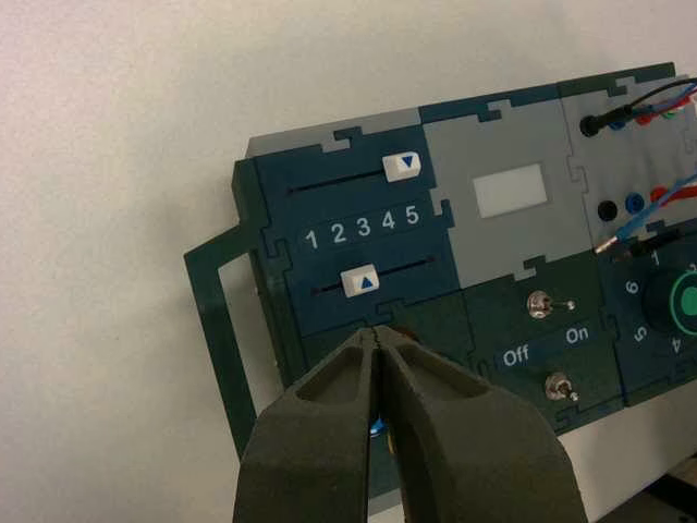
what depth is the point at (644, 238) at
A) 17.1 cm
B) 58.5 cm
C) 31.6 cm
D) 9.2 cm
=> C)
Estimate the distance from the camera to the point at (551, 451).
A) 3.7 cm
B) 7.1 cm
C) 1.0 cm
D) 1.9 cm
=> B)
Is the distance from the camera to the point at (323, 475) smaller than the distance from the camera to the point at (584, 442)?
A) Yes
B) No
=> A)
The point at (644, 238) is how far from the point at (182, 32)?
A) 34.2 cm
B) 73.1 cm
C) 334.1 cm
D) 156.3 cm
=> A)
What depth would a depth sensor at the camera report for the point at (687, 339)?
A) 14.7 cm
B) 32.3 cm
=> B)
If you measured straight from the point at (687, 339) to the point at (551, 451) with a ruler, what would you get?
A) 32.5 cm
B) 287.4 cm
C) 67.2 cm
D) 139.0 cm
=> A)
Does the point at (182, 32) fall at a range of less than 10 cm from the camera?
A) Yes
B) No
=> B)
